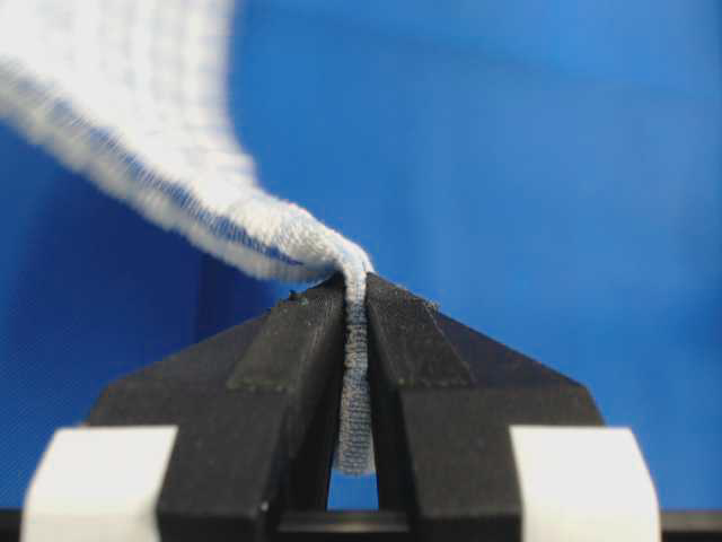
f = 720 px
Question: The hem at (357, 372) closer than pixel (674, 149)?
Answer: Yes

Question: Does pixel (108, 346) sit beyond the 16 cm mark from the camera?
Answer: Yes

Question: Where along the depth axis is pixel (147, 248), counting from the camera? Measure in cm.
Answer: Somewhere near 28.3 cm.

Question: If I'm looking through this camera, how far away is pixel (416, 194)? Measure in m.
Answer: 0.324 m or so.

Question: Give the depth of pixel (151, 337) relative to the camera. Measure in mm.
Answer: The depth is 276 mm.

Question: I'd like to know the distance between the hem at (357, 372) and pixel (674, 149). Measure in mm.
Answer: Roughly 301 mm in a straight line.

